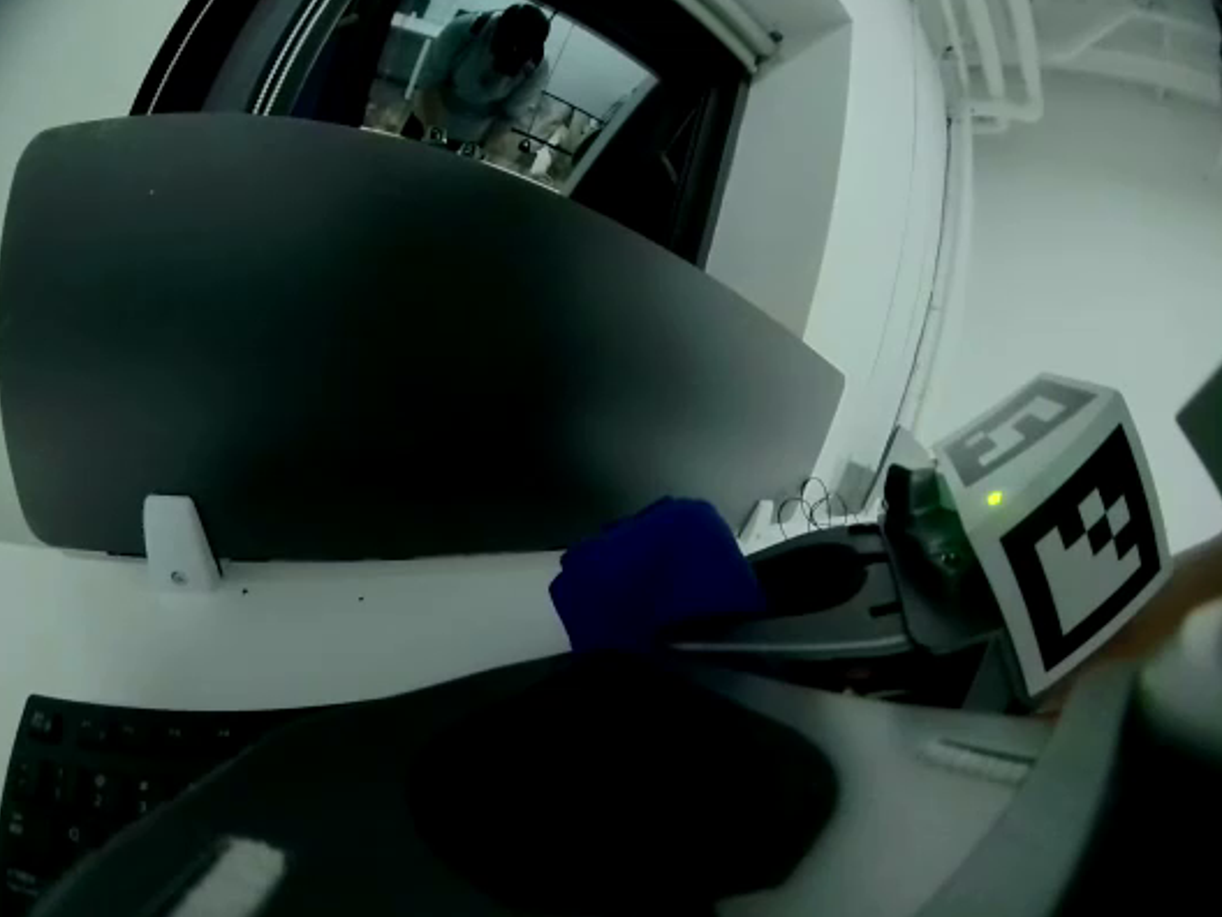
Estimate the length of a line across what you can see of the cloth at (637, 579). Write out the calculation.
Actual span ≈ 8.7 cm
Edge pixels: (554, 605), (739, 548)
Span in the image = sqrt((739 - 554)^2 + (605 - 548)^2) = 194 px
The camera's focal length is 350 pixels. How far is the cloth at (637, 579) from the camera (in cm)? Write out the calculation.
Depth = focal length * actual span / span in the image = 350 * 8.7 / 194 = 15.7 cm
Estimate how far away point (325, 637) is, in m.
0.151
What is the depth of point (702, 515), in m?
0.149
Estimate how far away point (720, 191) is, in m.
0.562
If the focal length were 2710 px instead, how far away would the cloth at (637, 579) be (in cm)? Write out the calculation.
Depth = focal length * actual span / span in the image = 2710 * 8.7 / 194 = 121.5 cm
